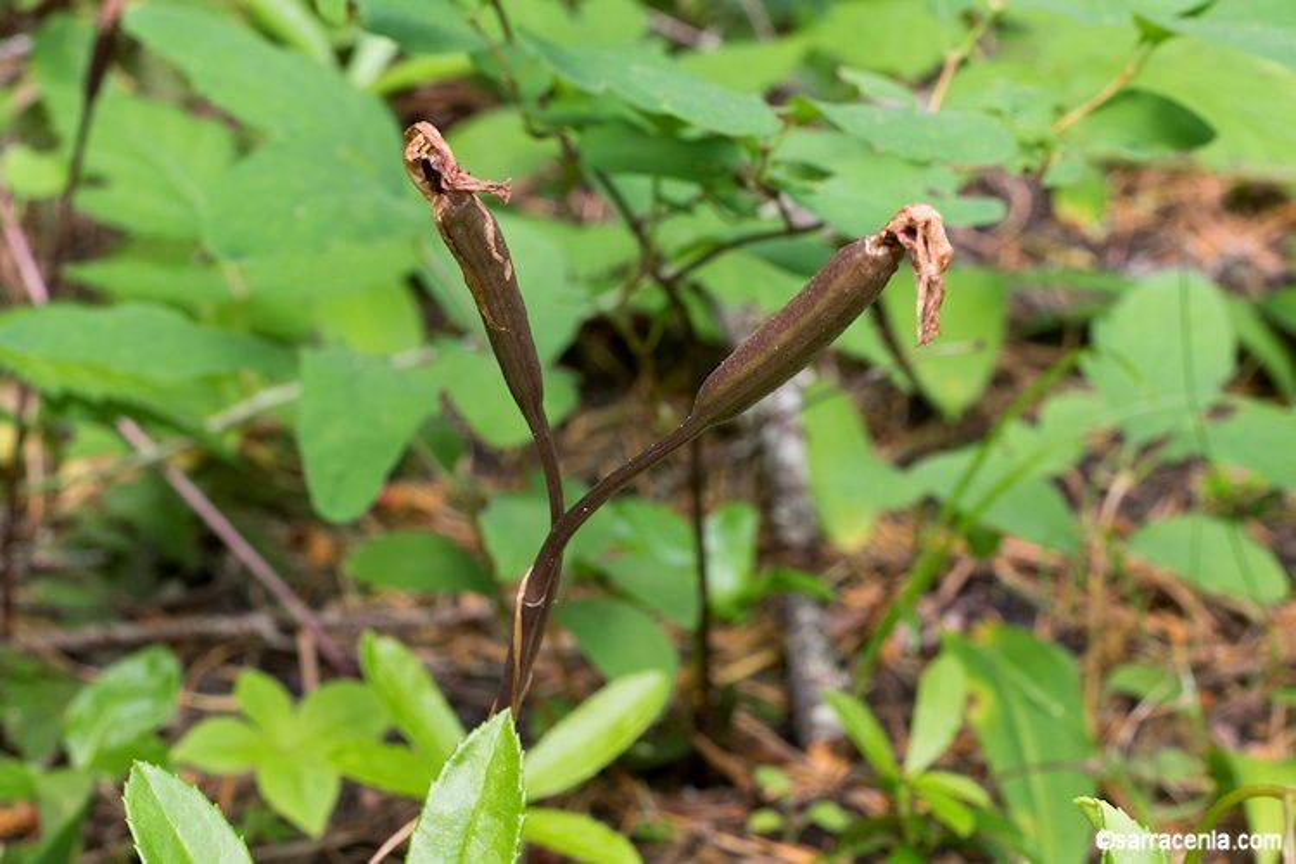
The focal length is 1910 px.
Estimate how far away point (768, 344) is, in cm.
19.5
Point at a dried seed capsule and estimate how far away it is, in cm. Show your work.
Position in the image: (484, 279)
Endpoints: (425, 123), (560, 514)
Apparent span = √((560 - 425)² + (514 - 123)²) = 414 px
Actual span ≈ 4.2 cm
Distance = focal length × actual span / apparent span = 1910 × 4.2 / 414 = 19.4 cm
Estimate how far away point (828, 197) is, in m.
0.261
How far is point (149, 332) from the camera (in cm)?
33.0
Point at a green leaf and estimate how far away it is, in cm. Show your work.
Position in the image: (657, 85)
Endpoints: (524, 42), (780, 125)
Apparent span = √((780 - 524)² + (125 - 42)²) = 269 px
Actual span ≈ 3.6 cm
Distance = focal length × actual span / apparent span = 1910 × 3.6 / 269 = 25.6 cm
